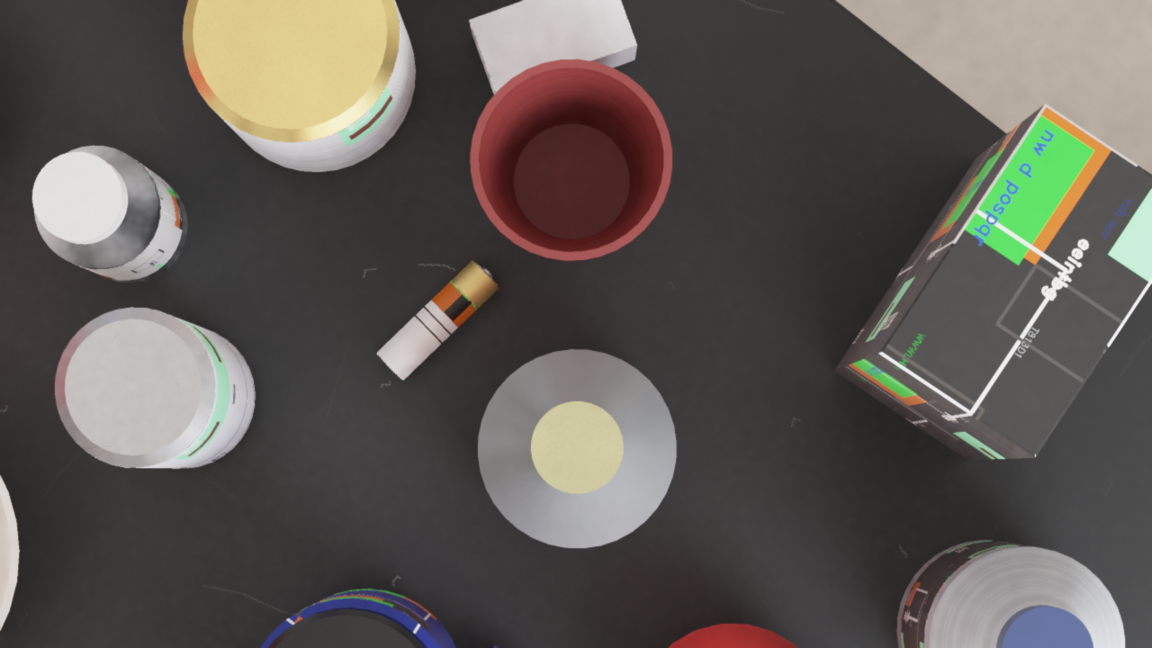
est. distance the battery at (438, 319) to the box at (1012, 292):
0.24 m.
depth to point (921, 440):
1.13 m.
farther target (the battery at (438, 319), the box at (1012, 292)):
The battery.
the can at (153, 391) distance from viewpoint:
1.00 m.
